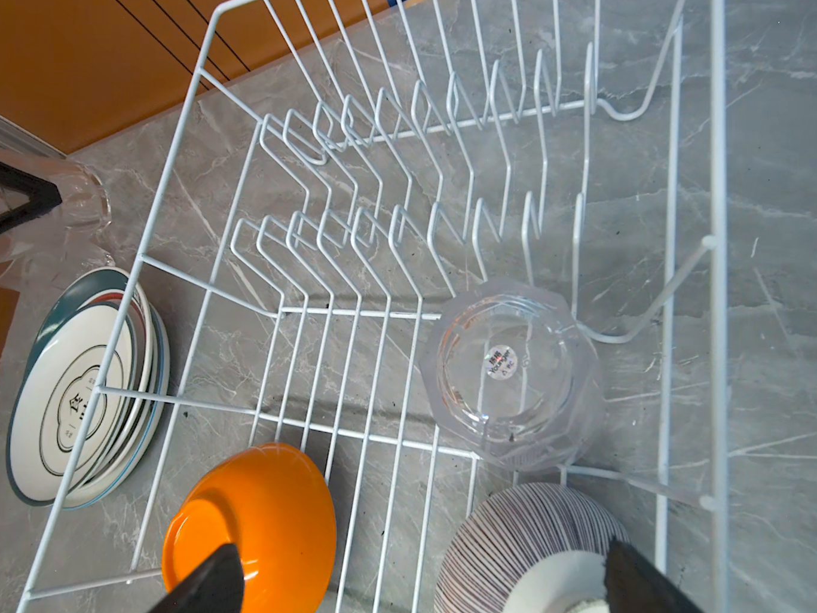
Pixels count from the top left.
Which vertical edge of the picture, left or right, is furthest from the orange bowl at (259, 503)?
1) left 2) right
Answer: 2
After turning this image 90 degrees to the right, is the orange bowl at (259, 503) in the top or bottom half?
1) top 2) bottom
Answer: 1
Which way must the camera pan, right or left, for the grey-striped bowl at (538, 520) to arrive at the middle of the frame?
1) right 2) left
Answer: 1
